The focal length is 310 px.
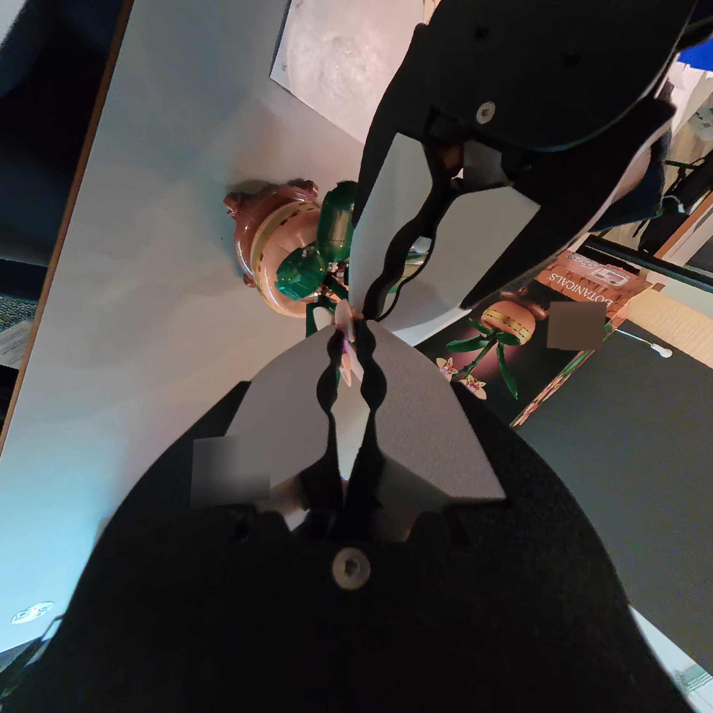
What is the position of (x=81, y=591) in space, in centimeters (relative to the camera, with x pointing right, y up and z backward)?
(-4.4, -3.8, -5.0)

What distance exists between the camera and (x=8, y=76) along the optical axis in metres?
0.184

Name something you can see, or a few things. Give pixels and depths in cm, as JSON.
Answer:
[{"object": "pot", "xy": [271, 243], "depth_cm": 18.7}]

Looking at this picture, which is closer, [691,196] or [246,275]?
[246,275]

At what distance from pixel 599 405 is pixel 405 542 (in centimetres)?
48.2

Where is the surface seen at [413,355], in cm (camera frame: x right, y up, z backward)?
(1.9, 0.1, -10.6)

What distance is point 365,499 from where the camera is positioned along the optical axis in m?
0.073

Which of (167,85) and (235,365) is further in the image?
(235,365)

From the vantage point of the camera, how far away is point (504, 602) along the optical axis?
4.6 centimetres

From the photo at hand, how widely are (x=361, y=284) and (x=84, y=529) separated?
0.420m

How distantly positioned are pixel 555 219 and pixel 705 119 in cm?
312.1

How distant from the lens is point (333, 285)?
0.624ft

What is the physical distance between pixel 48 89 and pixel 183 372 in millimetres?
210

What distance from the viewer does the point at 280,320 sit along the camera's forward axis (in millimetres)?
317

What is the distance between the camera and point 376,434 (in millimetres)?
77

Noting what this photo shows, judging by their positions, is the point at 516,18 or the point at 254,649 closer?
the point at 254,649

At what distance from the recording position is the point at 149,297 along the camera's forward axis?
23.0 cm

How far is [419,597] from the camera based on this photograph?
0.047 m
